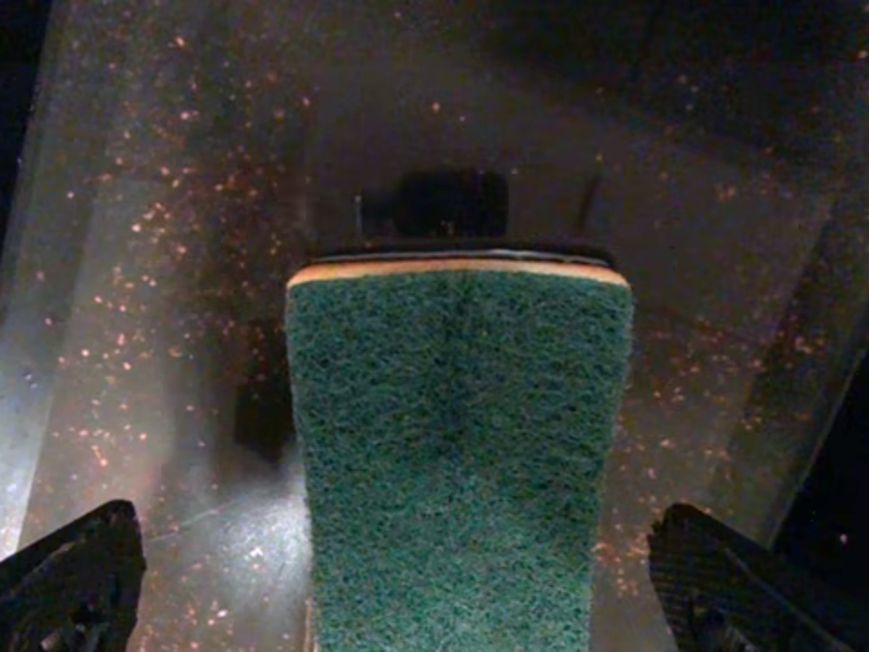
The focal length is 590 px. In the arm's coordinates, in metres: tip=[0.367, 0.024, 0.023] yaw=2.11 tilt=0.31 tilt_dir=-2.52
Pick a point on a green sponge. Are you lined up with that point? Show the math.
Green sponge: pixel (458, 451)
Going straight down, the gripper lands at: (391, 530)
Offset right in the image ≈ 0.011 m
Offset up in the image ≈ 0.014 m
Image right, in the arm's axes = (cos(yaw), sin(yaw)) = (cos(2.11), sin(2.11)) = (-0.513, 0.858)
Image up, in the arm's axes = (-sin(yaw), cos(yaw)) = (-0.858, -0.513)
Move = offset right · image right + offset up · image up = 0.011 · (-0.513, 0.858) + 0.014 · (-0.858, -0.513) = (-0.018, 0.002) m
Goal = tip + move = (0.367, 0.024) + (-0.018, 0.002) = (0.349, 0.026) m
Distance to move = √((-0.018)² + 0.002²) = 0.018 m
Lined up (within 0.02 m)? 0.018 < 0.02, so yes
